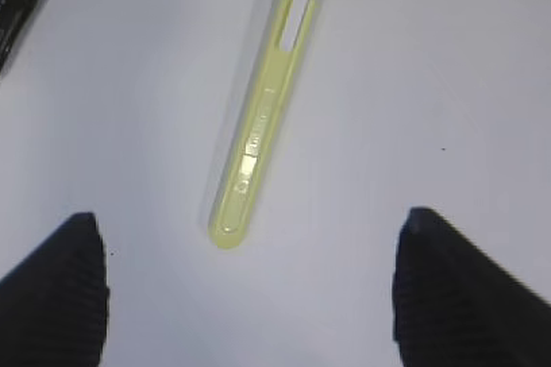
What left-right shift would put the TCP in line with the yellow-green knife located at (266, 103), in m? right 0.012 metres
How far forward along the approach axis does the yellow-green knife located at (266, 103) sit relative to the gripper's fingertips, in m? roughly 0.152 metres
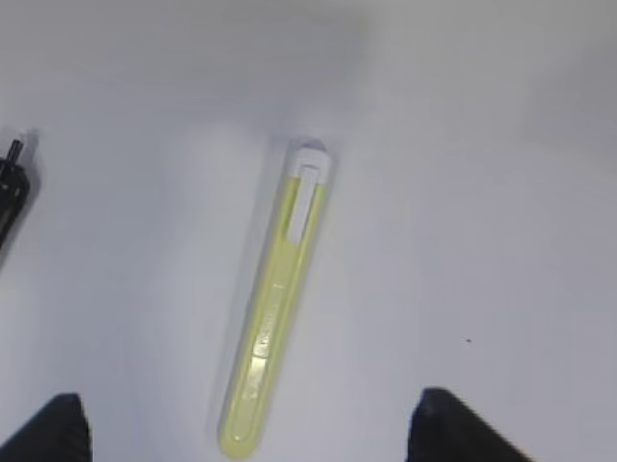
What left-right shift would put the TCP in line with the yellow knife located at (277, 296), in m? right 0.016 metres
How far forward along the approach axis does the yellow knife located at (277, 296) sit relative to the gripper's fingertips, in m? roughly 0.150 metres
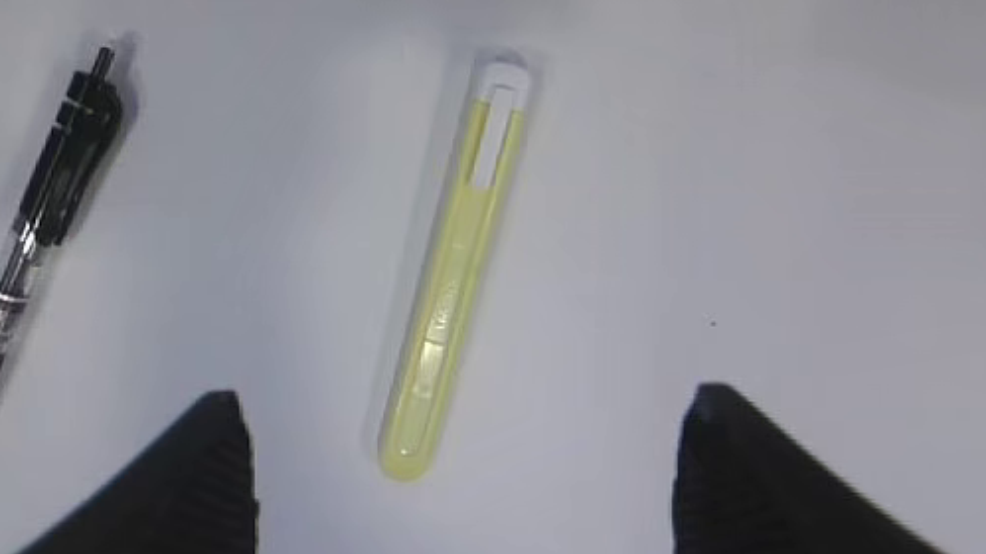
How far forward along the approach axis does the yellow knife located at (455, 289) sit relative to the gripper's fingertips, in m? roughly 0.149 metres
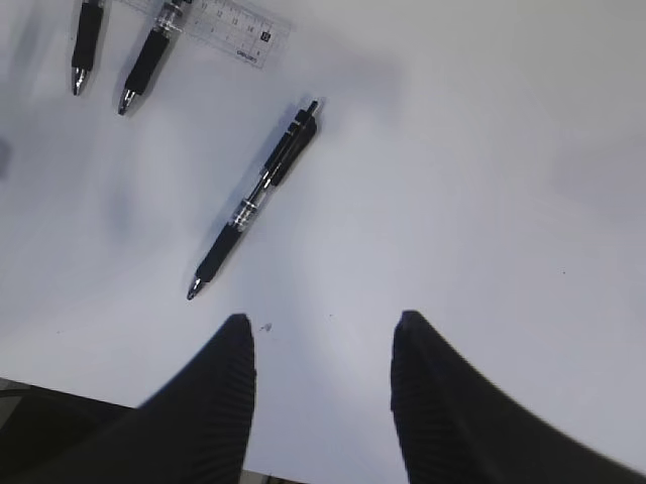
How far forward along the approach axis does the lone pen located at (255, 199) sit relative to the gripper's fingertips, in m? roughly 0.188 metres
